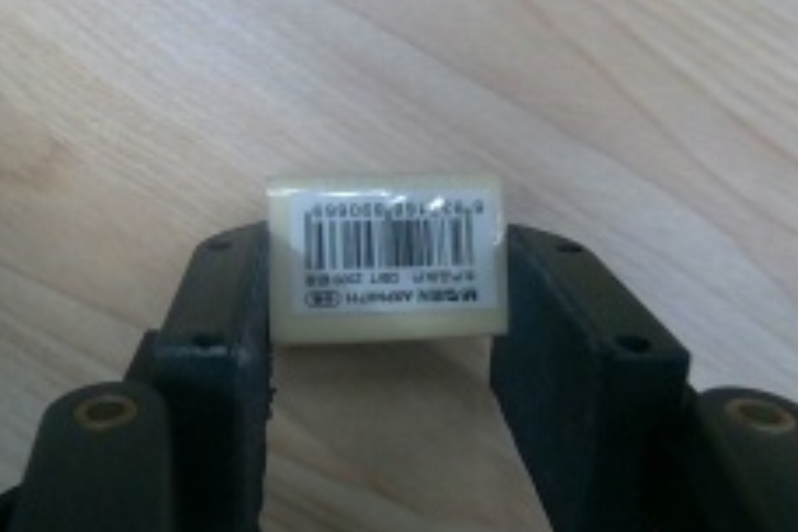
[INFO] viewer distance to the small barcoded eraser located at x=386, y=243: 4.2in.
